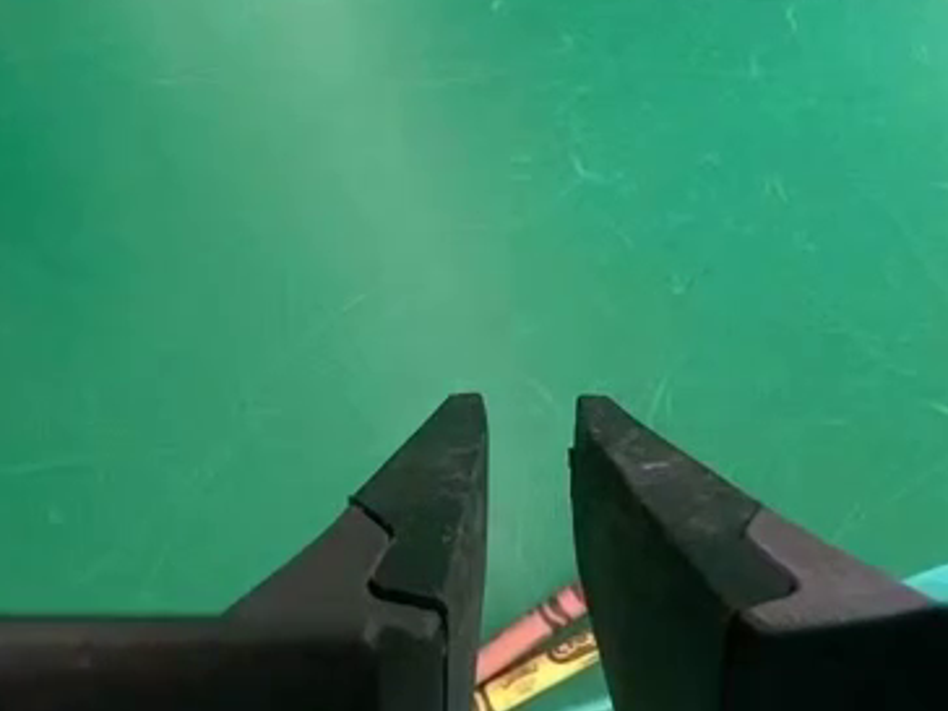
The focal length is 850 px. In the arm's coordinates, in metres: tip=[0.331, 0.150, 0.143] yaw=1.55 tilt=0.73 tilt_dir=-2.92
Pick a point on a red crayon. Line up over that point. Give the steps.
Red crayon: pixel (558, 613)
Going straight down, the gripper lands at: (609, 528)
Gap right in the image ≈ -0.015 m
Gap up in the image ≈ -0.023 m
Image right, in the arm's axes = (cos(yaw), sin(yaw)) = (cos(1.55), sin(1.55)) = (0.021, 1.000)
Image up, in the arm's axes = (-sin(yaw), cos(yaw)) = (-1.000, 0.021)
Move = gap right · image right + gap up · image up = -0.015 · (0.021, 1.000) + (-0.023) · (-1.000, 0.021) = (0.023, -0.015) m
Target = tip + move = (0.331, 0.150) + (0.023, -0.015) = (0.354, 0.135) m
Length of the move = √(0.023² + (-0.015)²) = 0.027 m
Lined up already (within 0.02 m)? 0.027 ≥ 0.02, so no
